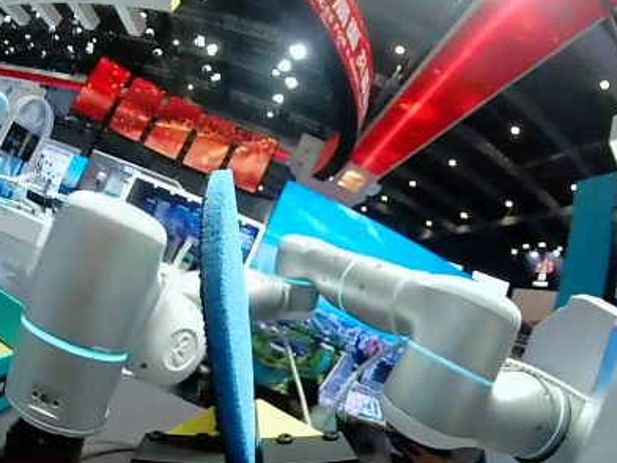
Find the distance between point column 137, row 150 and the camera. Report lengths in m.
6.32
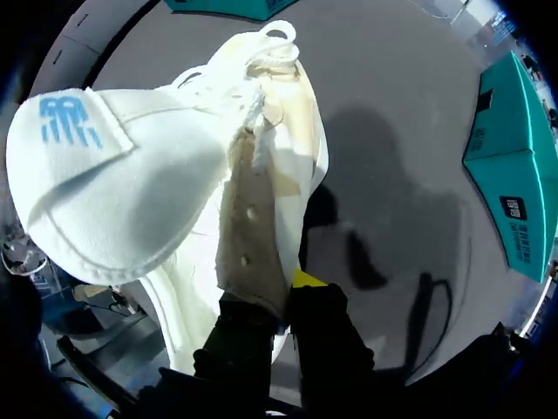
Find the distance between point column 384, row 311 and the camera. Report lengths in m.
0.21
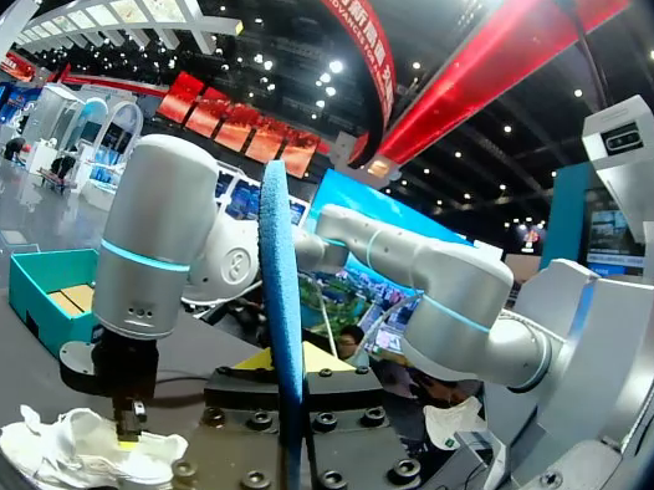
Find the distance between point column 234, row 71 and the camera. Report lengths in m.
5.48
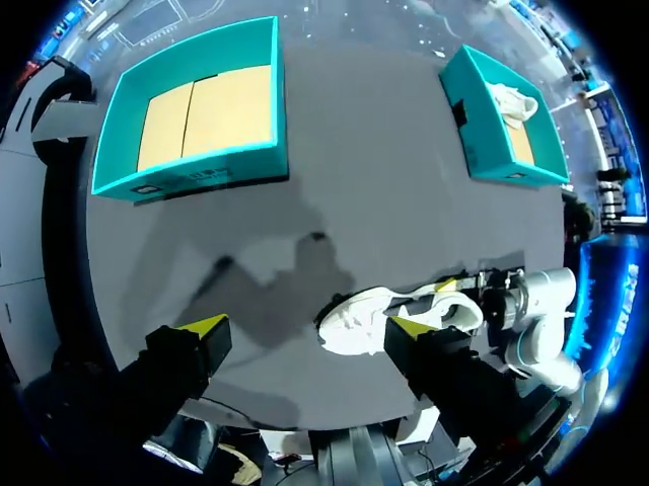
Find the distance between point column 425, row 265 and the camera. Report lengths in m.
0.38
